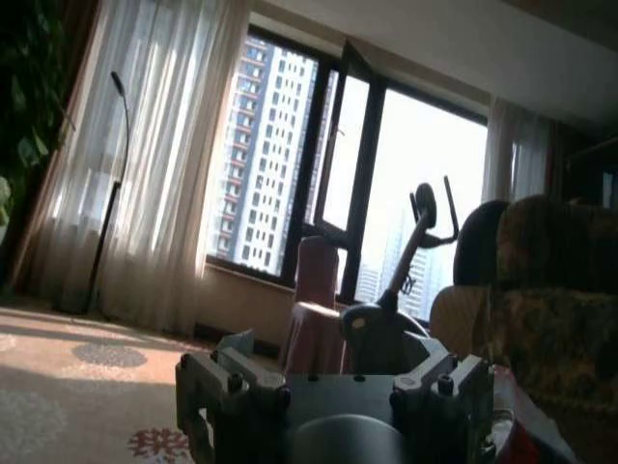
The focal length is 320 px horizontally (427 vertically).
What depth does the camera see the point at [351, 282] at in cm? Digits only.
303
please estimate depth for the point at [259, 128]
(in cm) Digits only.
304
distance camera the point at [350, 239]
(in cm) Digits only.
306
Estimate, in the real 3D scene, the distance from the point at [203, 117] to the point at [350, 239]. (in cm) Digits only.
158
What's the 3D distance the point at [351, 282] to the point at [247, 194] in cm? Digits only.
117
